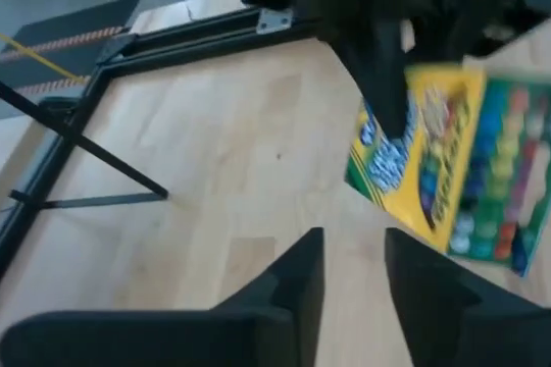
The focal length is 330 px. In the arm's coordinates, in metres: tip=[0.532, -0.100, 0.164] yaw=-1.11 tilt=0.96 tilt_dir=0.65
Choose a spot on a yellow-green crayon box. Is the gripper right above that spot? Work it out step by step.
Yellow-green crayon box: pixel (406, 171)
Going straight down, the gripper lands at: (398, 330)
Error right in the image ≈ 0.020 m
Error up in the image ≈ 0.046 m
Image right, in the arm's axes = (cos(yaw), sin(yaw)) = (cos(-1.11), sin(-1.11)) = (0.445, -0.896)
Image up, in the arm's axes = (-sin(yaw), cos(yaw)) = (0.896, 0.445)
Move = error right · image right + error up · image up = 0.020 · (0.445, -0.896) + 0.046 · (0.896, 0.445) = (0.050, 0.003) m
Goal = tip + move = (0.532, -0.100) + (0.050, 0.003) = (0.582, -0.097) m
Length of the move = √(0.050² + 0.003²) = 0.050 m
Lined up (within 0.02 m)? 0.050 ≥ 0.02, so no
